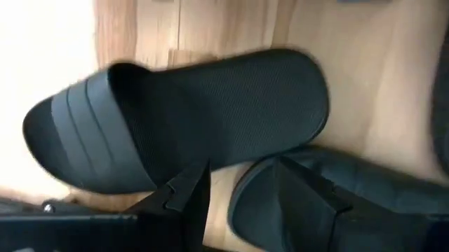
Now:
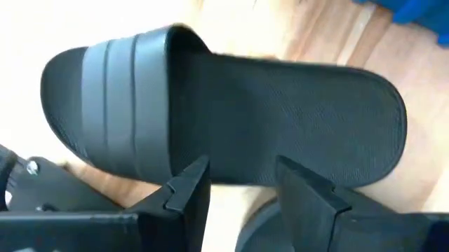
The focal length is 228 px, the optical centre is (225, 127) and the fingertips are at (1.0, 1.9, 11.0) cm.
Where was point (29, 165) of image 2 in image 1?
[46, 208]
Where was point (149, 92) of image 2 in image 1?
[110, 123]
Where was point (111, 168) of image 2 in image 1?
[107, 190]
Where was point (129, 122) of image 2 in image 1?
[105, 150]
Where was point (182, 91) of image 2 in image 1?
[140, 110]
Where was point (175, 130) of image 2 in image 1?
[145, 143]
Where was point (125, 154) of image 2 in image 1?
[112, 176]
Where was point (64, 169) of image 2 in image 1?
[74, 203]
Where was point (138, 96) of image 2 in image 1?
[104, 129]
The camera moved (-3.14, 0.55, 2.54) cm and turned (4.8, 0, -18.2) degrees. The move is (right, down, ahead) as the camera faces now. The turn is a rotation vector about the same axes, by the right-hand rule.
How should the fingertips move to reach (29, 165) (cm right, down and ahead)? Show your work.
In image 1: (46, 208)
Lens distortion: small
Without the rotation = (46, 208) rotated by (-4.8, 0, 18.2) degrees = (22, 167)
Shift in x = 22 - 29 = -7 px, too small to triangulate
Depth ~ 18.8 cm
Right of the camera ~ -16.4 cm
Down from the camera ~ 3.2 cm
From the fingertips = (right, down, depth) - fingertips = (-16.4, 3.2, 18.8) - (1.0, 1.9, 11.0) = (-17.4, 1.3, 7.8) cm
If I closed now, would that point be between the fingertips? no
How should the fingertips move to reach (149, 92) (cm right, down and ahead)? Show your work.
In image 1: (110, 123)
Lens distortion: small
Without the rotation = (110, 123) rotated by (-4.8, 0, 18.2) degrees = (115, 106)
Shift in x = 115 - 149 = -34 px
Pixels from centre = 115 - 225 = -110 px
Depth = (focal length * move right - pixels from centre * move ahead) / shift = (228 * (-3.14) - (-110) * 2.54) / (-34) = (-715.92 - (-279.4)) / (-34) = -436.52 / (-34) = 12.8 cm
Right of the camera = (x - centre x) * depth / focal length = (149 - 225) * 12.8 / 228 = -4.3 cm
Down from the camera = (y - centre y) * depth / focal length = (92 - 127) * 12.8 / 228 = -2.0 cm
From the fingertips = (right, down, depth) - fingertips = (-4.3, -2.0, 12.8) - (1.0, 1.9, 11.0) = (-5.3, -3.9, 1.8) cm
If I closed now, would that point be between the fingertips? no
